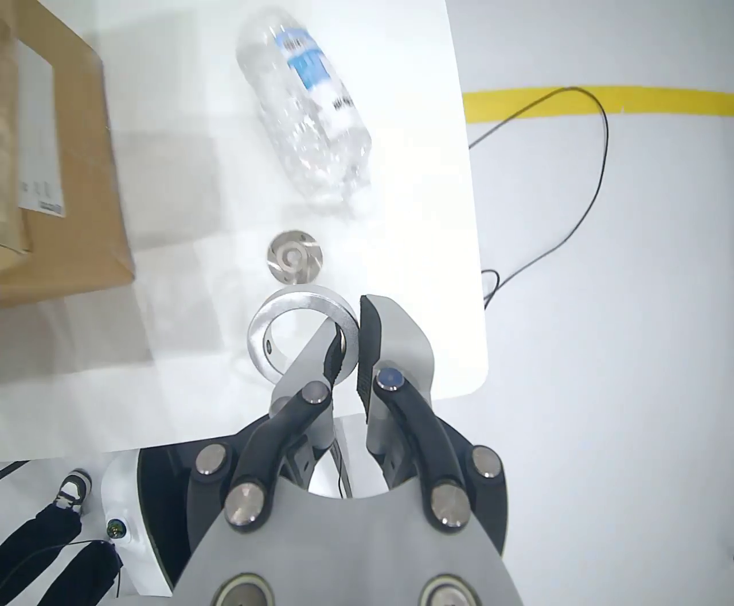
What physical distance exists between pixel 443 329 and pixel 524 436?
97.8 cm

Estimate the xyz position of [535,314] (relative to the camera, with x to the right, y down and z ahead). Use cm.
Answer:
(60.3, 5.1, 95.8)

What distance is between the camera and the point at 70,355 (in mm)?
299

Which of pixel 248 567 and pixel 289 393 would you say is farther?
pixel 289 393

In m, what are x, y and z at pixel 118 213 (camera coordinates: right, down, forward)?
(-0.247, -0.089, 0.275)

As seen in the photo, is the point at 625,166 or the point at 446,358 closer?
the point at 446,358

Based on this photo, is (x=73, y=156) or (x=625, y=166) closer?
(x=73, y=156)

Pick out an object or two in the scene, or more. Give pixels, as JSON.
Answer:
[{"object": "smooth metal ring", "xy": [258, 344]}]

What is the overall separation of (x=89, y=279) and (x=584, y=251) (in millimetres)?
1247

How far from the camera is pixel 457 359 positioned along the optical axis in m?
0.325

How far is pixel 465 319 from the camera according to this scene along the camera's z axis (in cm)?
31.9

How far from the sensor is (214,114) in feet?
0.893

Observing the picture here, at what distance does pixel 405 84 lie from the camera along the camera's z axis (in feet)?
0.915

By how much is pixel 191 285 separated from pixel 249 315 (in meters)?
0.068

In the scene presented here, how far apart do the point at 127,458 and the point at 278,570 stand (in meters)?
0.832

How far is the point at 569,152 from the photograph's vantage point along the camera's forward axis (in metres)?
0.899

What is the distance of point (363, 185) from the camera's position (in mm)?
290

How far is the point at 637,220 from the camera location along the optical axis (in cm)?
94.6
